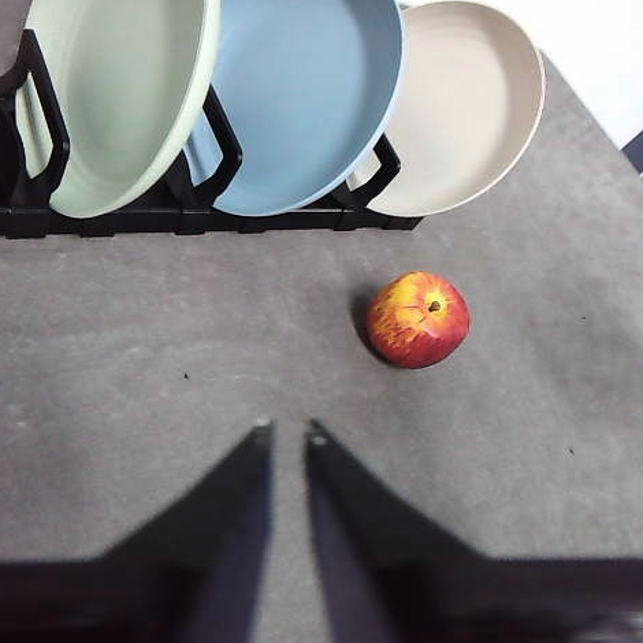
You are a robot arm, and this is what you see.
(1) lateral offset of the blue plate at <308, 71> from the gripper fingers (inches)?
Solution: right 0.6
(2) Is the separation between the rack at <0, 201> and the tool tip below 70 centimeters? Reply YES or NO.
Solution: YES
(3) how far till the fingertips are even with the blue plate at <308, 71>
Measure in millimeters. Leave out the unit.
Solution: 389
